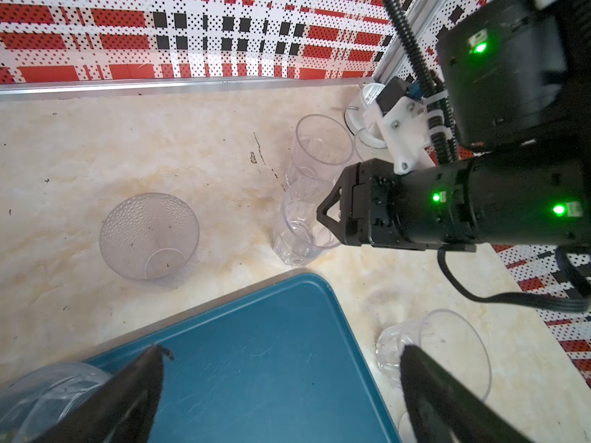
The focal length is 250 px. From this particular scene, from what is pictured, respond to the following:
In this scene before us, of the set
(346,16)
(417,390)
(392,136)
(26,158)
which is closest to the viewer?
(417,390)

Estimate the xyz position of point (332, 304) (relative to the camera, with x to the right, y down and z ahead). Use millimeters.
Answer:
(48, 102, 333)

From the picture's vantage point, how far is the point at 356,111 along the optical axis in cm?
48.8

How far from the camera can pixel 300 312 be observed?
316 mm

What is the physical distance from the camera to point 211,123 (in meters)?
0.403

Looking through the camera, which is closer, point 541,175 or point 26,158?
point 541,175

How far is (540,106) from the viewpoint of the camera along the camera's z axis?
0.118 metres

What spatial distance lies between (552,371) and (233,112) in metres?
0.638

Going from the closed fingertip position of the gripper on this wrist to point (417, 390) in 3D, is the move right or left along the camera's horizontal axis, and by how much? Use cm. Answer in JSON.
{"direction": "right", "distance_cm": 4.6}

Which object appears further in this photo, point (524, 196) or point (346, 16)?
point (346, 16)

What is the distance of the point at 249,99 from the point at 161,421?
0.452 meters

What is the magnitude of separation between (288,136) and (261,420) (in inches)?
15.17

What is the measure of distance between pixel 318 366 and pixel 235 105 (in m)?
0.405

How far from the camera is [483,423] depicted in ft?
0.208

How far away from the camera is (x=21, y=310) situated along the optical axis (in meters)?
0.231

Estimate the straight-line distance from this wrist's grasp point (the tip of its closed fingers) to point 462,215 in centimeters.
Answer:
13.9

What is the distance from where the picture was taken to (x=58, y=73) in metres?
0.368

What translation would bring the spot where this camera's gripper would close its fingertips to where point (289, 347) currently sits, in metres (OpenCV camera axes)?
(-0.002, 0.090, 0.199)

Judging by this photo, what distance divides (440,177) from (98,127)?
1.391ft

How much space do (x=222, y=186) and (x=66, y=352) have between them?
241 mm

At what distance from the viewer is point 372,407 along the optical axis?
0.298 m

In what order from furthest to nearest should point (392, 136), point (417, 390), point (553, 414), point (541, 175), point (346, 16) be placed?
point (346, 16)
point (553, 414)
point (392, 136)
point (541, 175)
point (417, 390)

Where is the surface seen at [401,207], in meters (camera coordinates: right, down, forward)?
(0.083, -0.011, 0.202)

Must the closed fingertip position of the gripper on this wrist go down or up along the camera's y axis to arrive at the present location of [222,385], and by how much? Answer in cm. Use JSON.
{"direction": "down", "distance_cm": 11.1}

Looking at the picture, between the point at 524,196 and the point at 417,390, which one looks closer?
the point at 417,390

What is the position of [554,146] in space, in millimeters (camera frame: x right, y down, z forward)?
(122, -33, 125)

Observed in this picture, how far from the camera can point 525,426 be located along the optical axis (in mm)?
354
